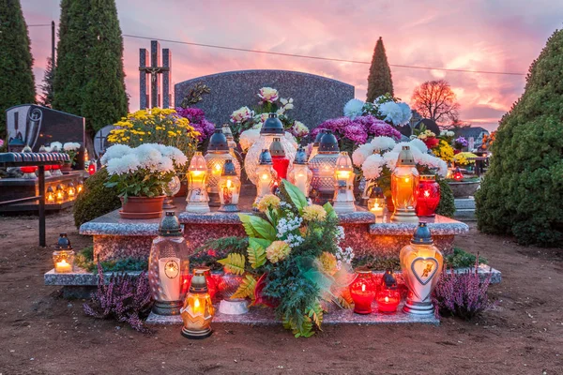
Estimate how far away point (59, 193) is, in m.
9.867
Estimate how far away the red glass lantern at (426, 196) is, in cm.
435.2
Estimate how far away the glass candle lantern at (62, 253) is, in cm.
393.8
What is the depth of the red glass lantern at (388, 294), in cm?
348.2
